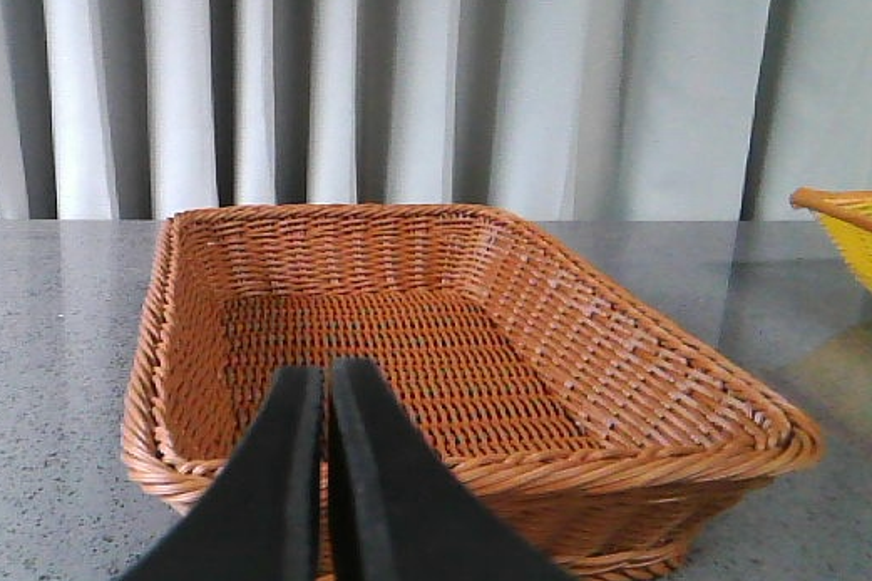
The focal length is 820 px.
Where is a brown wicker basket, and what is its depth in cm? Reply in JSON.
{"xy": [638, 349], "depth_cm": 38.5}
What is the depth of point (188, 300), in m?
0.445
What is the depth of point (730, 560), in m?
0.321
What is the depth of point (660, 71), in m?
0.781
